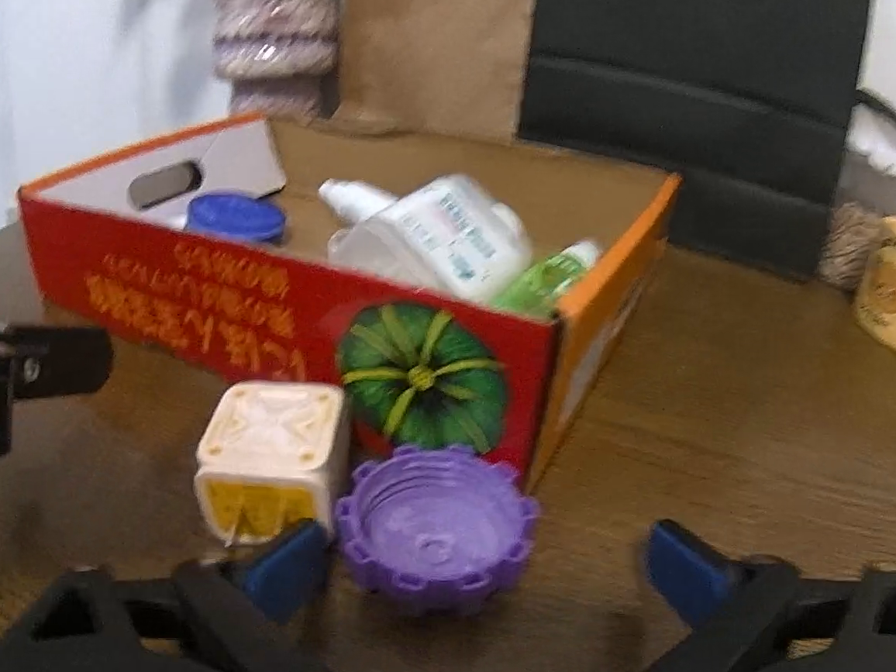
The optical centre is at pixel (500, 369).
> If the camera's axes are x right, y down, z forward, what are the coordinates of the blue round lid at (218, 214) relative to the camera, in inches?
-6.7, -4.4, 12.6
